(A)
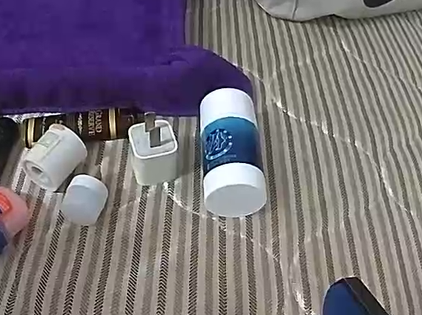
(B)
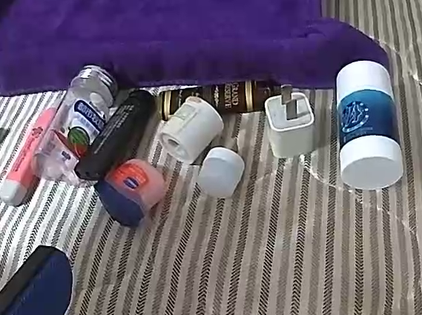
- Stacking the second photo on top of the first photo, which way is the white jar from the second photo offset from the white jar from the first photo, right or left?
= right
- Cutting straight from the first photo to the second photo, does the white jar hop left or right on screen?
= right
